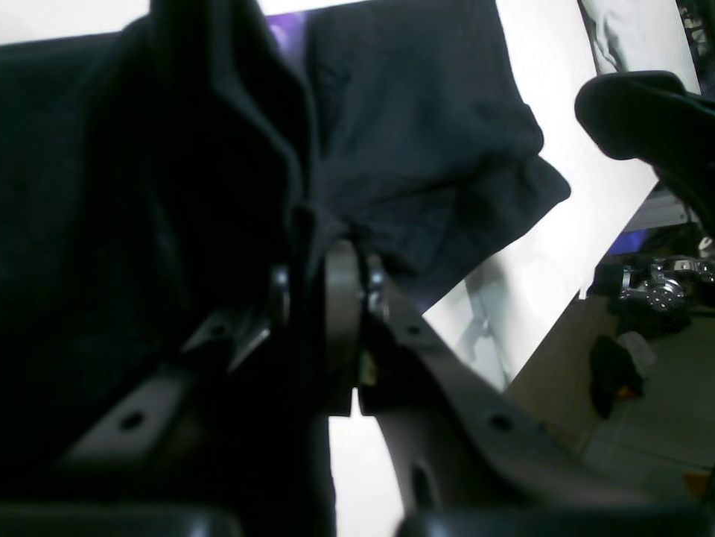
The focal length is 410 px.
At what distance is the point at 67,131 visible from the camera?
0.387 feet

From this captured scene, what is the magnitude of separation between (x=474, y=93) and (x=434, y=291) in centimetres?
13.8

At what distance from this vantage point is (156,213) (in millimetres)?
128

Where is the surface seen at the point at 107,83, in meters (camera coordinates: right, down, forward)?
(-0.079, -0.058, 0.121)

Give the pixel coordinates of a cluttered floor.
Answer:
[678,388]

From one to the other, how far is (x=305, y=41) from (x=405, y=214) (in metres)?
0.10

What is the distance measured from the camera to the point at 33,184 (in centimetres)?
11.2

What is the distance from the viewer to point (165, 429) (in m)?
0.06

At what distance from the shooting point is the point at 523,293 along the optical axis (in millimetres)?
362

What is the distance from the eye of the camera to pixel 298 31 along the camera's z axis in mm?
204

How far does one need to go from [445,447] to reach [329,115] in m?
0.17

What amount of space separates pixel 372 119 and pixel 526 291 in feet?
0.73

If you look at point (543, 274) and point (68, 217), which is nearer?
point (68, 217)

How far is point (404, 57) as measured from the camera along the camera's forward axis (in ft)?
0.80

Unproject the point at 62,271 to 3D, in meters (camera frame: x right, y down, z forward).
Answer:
(-0.091, 0.001, 0.116)

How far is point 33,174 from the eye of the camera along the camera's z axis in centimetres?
11.2

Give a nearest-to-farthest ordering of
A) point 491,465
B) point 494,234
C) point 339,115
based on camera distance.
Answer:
point 491,465
point 339,115
point 494,234
